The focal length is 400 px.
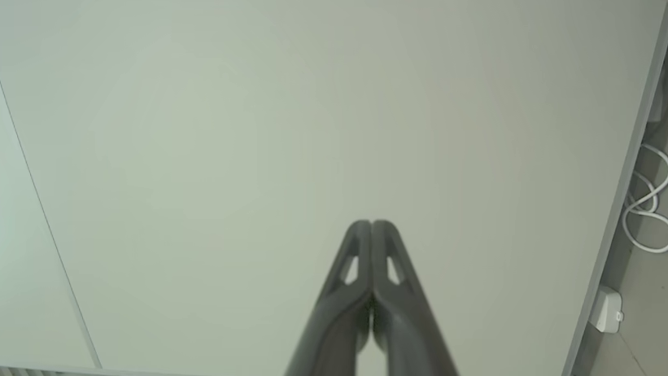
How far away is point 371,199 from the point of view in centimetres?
75.7

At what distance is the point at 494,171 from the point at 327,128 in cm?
31.3

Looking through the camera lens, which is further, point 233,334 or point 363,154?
point 233,334

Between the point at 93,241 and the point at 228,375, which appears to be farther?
the point at 228,375

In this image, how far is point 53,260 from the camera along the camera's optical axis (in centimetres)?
91.4

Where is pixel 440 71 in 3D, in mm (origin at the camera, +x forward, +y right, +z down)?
(652, 175, -193)

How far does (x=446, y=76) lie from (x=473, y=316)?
0.517 m

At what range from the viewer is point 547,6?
1.956 feet

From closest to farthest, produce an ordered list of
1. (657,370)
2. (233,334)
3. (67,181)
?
(657,370) < (67,181) < (233,334)

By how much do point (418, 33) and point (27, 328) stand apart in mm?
1136

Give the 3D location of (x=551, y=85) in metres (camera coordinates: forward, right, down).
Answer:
(0.638, 0.362, -0.174)

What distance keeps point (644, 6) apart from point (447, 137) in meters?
0.365

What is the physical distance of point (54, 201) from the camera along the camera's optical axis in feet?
2.775

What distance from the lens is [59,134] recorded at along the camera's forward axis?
2.572 feet

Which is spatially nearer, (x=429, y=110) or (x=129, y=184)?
(x=429, y=110)

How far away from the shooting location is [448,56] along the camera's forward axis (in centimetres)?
64.3

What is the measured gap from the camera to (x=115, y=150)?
782 millimetres

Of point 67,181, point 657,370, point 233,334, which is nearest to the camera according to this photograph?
point 657,370

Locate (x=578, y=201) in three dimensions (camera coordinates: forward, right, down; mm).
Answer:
(708, 462, 24)

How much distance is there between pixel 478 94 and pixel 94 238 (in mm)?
815

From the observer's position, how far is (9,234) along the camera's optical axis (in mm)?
899

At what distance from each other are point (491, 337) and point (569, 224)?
31.7 cm

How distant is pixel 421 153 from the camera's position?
0.709 m
